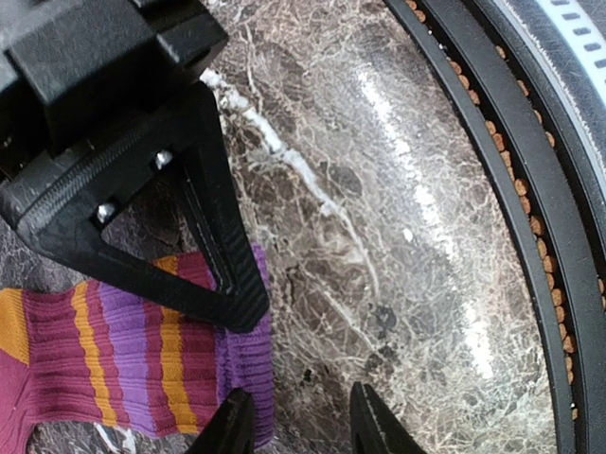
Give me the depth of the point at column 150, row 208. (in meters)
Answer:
0.137
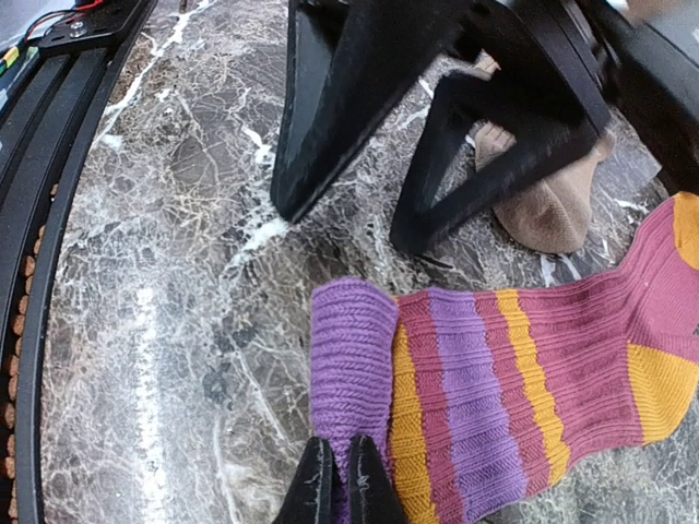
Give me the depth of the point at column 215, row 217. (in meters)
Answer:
0.136
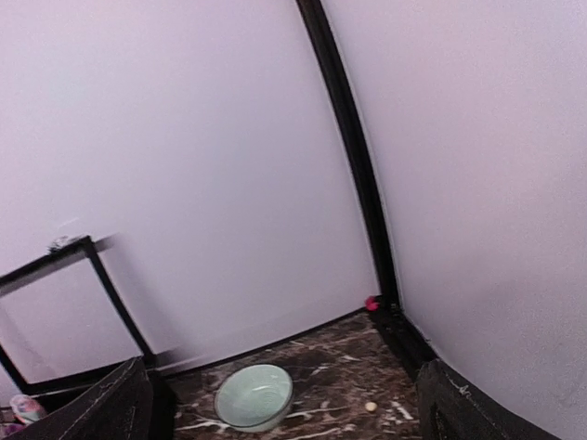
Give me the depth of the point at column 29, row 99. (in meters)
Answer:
0.358
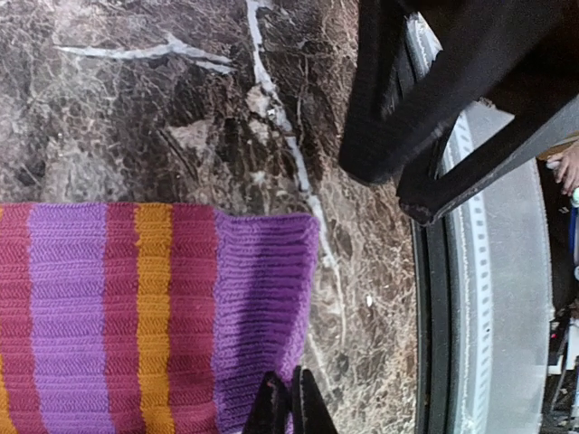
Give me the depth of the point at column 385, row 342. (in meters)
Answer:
0.144
